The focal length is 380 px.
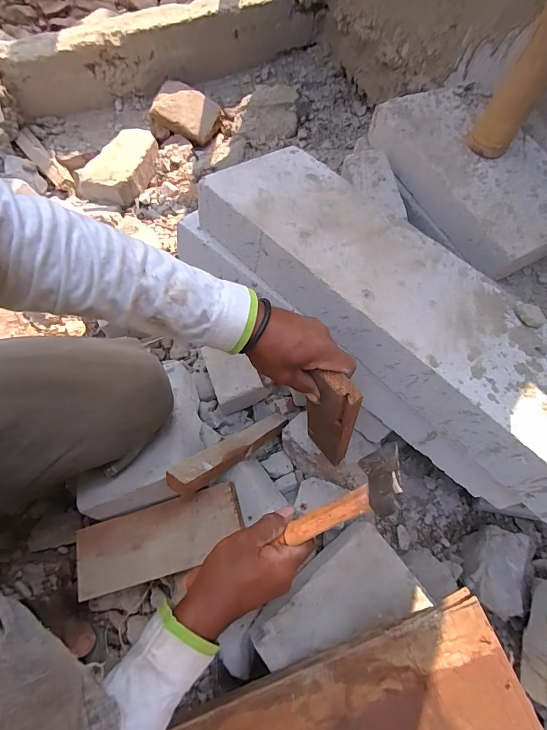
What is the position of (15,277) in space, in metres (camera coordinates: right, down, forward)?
(-0.197, -0.068, 0.290)

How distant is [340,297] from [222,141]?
2.571 ft

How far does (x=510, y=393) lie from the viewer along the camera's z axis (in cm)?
40.8

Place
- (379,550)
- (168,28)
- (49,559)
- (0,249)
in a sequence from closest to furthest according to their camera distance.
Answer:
(0,249) → (379,550) → (49,559) → (168,28)

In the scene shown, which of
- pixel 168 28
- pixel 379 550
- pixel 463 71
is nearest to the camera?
pixel 379 550

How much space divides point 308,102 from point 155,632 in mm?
1222

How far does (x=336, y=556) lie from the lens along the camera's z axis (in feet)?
1.596

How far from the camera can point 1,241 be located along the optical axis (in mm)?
271

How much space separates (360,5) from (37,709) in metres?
1.332

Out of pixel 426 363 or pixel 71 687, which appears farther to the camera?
pixel 426 363

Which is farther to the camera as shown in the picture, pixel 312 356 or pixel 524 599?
pixel 524 599

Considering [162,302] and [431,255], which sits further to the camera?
[431,255]

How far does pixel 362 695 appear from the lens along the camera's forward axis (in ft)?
1.307

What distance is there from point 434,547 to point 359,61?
3.862ft

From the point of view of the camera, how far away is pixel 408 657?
1.300 ft

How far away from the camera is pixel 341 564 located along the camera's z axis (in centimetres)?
48.0

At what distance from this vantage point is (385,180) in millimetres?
671

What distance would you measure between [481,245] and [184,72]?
0.894 metres

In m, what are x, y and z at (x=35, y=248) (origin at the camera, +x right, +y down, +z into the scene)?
(-0.176, -0.087, 0.280)

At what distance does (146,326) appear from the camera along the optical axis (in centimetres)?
35.8

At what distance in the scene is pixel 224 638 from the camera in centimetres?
49.2

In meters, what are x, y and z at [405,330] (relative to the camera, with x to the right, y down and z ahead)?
(0.154, -0.041, 0.433)

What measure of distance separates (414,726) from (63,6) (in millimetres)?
1908
